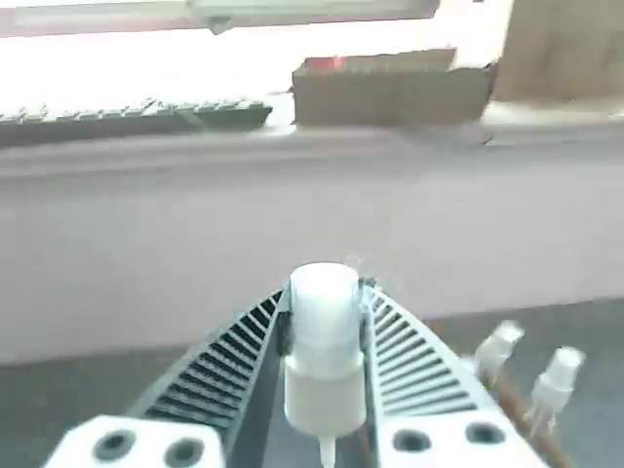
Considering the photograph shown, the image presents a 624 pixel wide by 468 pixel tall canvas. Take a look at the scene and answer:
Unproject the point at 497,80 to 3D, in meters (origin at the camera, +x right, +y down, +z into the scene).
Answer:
(0.201, -0.166, 0.478)

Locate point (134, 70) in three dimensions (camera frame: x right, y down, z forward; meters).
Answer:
(-0.197, -0.180, 0.489)

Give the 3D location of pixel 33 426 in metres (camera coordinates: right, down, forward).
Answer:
(-0.285, 0.197, 0.449)

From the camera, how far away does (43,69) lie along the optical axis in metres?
0.480

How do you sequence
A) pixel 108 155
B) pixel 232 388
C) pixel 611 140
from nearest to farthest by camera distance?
1. pixel 232 388
2. pixel 108 155
3. pixel 611 140

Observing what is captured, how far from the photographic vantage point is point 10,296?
501mm

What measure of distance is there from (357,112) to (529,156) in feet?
0.727

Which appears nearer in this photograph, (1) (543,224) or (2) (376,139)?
(2) (376,139)

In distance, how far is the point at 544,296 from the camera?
0.593m

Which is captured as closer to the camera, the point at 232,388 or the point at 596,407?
the point at 232,388

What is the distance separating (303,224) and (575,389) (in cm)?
33.6

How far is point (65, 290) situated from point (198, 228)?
0.171 m

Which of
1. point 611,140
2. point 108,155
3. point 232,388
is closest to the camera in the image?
point 232,388

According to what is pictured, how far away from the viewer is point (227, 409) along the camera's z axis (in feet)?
0.297

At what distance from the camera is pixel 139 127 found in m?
0.423

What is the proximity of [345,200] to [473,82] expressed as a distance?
179 millimetres

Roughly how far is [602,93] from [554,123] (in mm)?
87

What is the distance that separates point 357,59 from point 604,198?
0.361m

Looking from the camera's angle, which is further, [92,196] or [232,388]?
[92,196]

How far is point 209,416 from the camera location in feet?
0.290

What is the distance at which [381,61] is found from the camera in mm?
407

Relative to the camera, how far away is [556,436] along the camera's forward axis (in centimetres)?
41.4

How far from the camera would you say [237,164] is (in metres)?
0.464
